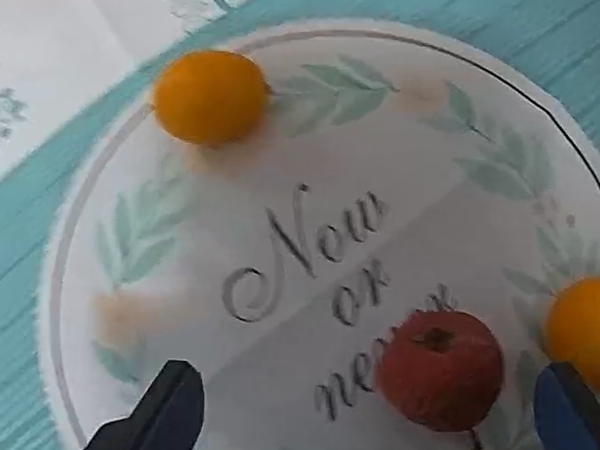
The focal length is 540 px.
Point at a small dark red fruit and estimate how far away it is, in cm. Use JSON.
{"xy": [440, 373], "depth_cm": 12.9}
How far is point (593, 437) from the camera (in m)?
0.09
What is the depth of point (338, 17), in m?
0.19
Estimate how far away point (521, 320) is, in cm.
16.0
